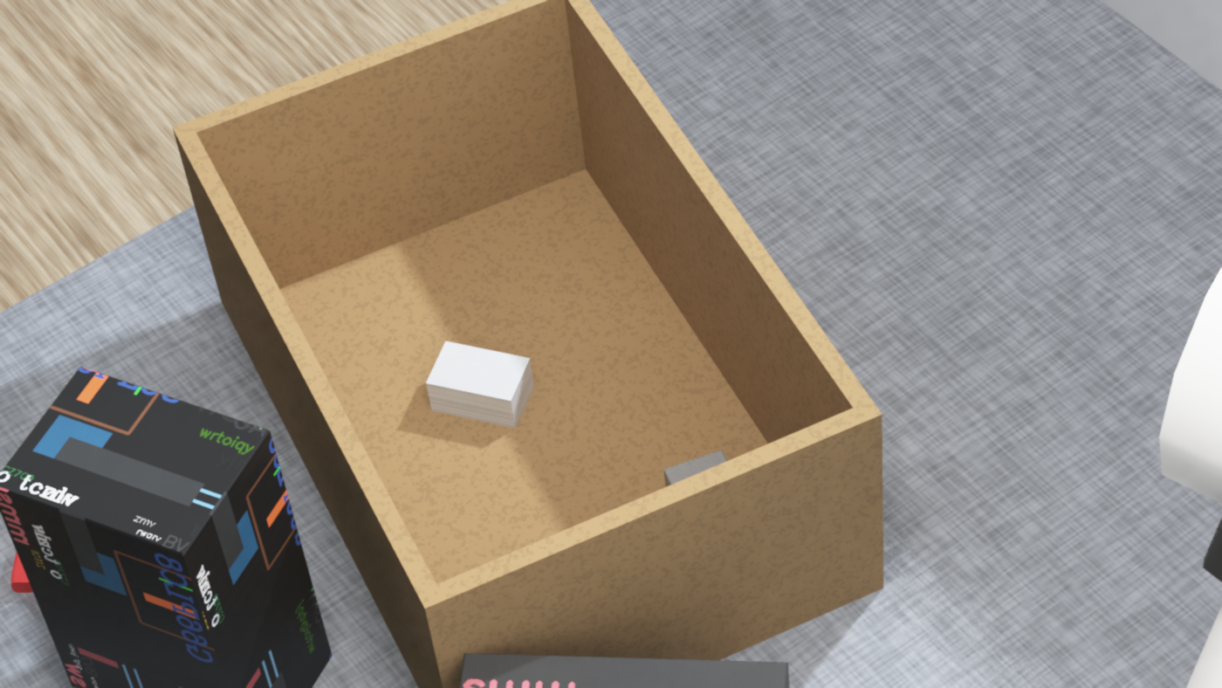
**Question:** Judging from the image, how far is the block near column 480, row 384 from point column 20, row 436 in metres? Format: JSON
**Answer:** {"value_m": 0.22}

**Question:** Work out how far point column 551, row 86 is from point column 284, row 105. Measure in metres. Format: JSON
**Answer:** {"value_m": 0.14}

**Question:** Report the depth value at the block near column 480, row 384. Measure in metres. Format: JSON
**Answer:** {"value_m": 1.27}

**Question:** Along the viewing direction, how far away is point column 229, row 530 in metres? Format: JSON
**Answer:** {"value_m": 1.08}

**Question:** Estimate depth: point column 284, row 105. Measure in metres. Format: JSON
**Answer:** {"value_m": 1.26}

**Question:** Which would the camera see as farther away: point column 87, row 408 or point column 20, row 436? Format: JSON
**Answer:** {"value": "point column 20, row 436"}

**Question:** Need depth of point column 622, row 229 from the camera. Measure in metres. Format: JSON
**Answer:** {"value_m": 1.35}

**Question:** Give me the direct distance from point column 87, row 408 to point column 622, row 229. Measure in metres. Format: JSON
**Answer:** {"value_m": 0.34}

